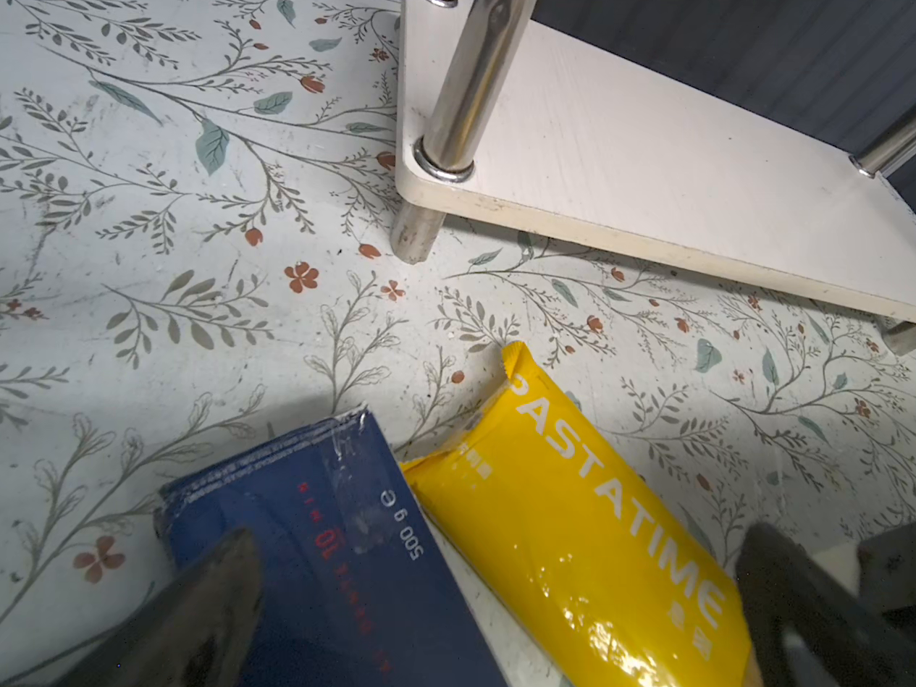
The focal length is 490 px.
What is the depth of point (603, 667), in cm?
17.8
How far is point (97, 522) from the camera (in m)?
0.160
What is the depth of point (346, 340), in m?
0.233
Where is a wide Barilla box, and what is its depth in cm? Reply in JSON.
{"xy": [370, 633], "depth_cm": 14.2}
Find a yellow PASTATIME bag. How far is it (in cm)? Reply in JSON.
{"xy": [553, 519], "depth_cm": 19.6}
